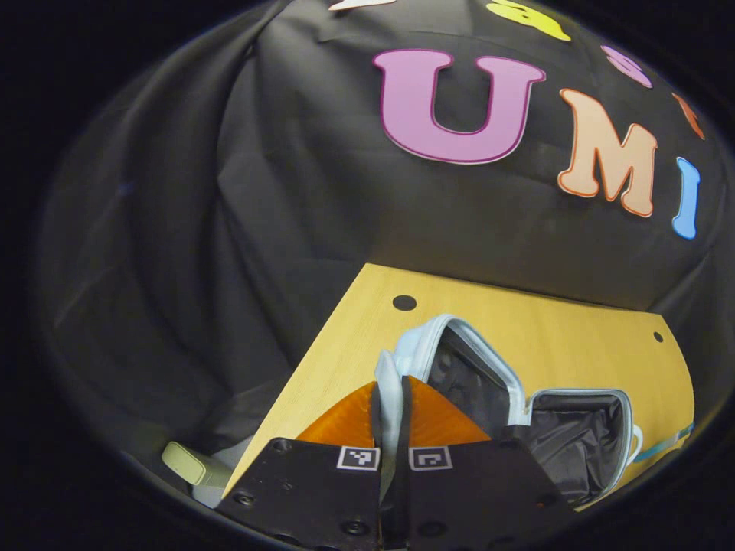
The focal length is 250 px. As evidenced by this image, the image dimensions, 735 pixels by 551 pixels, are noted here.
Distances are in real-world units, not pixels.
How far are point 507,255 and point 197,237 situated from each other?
0.74 m

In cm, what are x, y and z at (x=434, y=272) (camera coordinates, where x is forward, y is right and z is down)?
(59.9, 16.8, -1.0)

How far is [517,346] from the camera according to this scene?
0.41 meters

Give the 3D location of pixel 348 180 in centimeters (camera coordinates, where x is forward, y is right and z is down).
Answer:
(50.8, -4.6, -24.0)

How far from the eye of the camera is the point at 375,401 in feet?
0.36

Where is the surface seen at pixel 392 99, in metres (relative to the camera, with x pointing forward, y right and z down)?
(0.355, 0.034, -0.384)

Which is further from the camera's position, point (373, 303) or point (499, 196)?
point (373, 303)

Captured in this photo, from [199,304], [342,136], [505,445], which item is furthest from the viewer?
[199,304]

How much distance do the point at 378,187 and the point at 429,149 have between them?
14.6 cm

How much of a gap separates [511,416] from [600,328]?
44.5 cm

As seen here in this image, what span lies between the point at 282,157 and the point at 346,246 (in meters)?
0.31

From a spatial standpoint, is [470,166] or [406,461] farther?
[470,166]

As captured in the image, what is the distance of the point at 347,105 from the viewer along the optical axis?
0.39m

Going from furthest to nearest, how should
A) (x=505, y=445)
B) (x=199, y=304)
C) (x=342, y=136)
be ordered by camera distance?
(x=199, y=304) > (x=342, y=136) > (x=505, y=445)

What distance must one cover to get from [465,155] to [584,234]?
1.123ft

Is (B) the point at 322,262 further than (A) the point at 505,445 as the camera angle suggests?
Yes

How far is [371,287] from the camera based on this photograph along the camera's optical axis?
1.895 feet

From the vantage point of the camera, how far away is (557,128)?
277 millimetres

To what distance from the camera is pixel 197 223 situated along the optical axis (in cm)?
47.4

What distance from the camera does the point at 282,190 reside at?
0.55m

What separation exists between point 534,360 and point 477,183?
1.370 ft

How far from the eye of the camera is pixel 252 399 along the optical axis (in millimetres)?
739

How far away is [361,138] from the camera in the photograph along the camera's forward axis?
0.43 m
